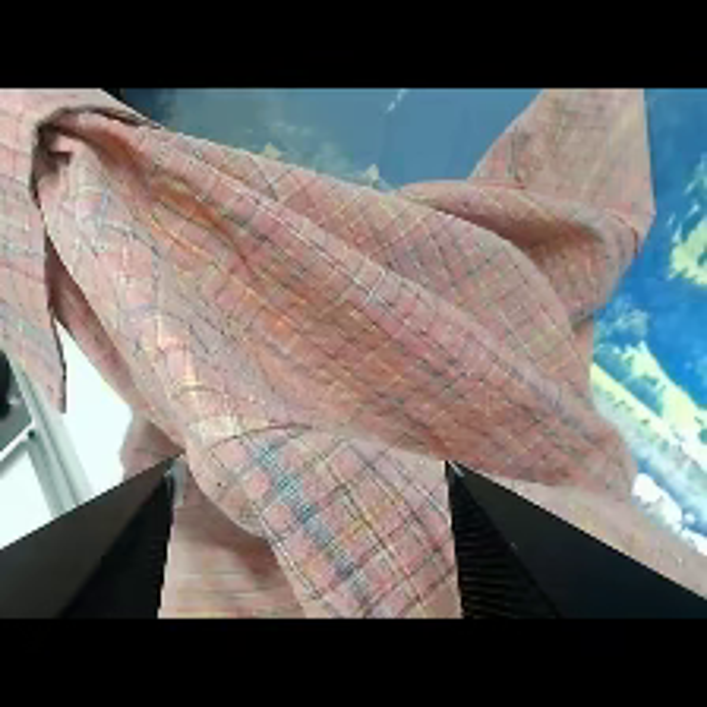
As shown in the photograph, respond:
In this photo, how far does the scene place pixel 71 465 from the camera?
2.050ft

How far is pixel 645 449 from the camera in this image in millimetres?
389

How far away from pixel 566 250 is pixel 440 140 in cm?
17.5

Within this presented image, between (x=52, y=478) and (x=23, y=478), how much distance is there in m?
0.038

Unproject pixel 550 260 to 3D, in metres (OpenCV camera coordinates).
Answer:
(0.142, -0.077, 0.420)

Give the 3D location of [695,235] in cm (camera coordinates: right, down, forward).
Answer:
(22.3, -9.1, 41.7)

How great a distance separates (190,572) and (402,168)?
0.337 m

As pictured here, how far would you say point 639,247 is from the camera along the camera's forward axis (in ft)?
1.384

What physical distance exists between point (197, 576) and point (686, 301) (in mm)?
324

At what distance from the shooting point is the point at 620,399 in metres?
0.406

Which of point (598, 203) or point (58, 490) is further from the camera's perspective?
point (58, 490)

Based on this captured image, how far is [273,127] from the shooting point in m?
0.652

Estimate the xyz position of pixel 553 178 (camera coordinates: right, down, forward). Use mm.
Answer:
(162, -140, 474)

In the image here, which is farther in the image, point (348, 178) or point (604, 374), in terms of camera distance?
point (348, 178)

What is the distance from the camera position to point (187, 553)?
0.446 m

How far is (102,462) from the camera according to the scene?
1.992 ft

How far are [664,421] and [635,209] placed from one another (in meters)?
0.131

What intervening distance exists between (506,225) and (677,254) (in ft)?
0.327

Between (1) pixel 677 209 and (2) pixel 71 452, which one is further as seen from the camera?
(2) pixel 71 452

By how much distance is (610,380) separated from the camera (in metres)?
0.411

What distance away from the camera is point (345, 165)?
587 mm
